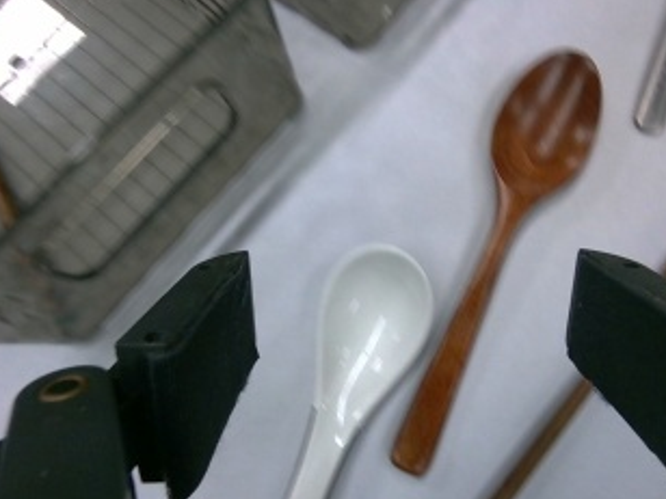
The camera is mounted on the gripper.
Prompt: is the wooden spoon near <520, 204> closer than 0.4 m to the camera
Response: yes

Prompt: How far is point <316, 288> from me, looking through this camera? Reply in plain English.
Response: Roughly 0.199 m from the viewpoint.

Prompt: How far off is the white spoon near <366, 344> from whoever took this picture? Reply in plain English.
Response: The camera is 0.180 m from the white spoon near <366, 344>.

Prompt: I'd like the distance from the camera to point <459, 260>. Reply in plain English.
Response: Depth: 0.193 m.

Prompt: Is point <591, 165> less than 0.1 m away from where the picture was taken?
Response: no

